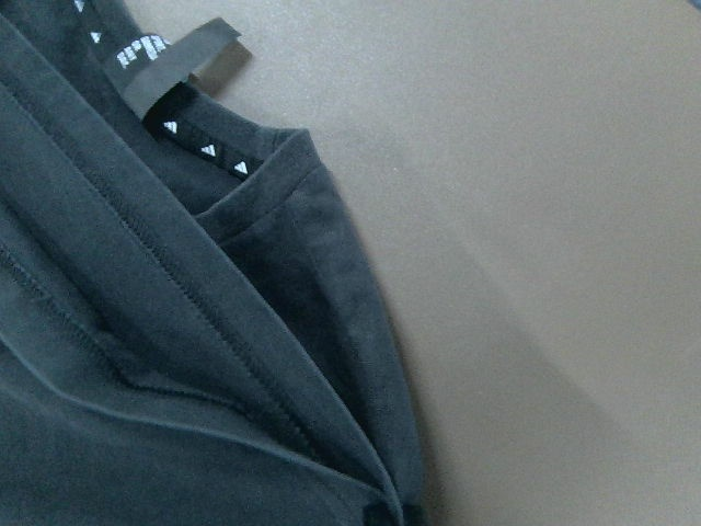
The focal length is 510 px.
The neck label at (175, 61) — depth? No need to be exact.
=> 22 cm.
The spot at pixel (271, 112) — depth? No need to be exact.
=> 22 cm.
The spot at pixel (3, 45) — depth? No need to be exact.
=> 23 cm.
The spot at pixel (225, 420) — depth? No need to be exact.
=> 19 cm.
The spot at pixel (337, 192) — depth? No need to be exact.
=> 21 cm.
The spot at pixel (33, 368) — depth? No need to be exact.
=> 20 cm.
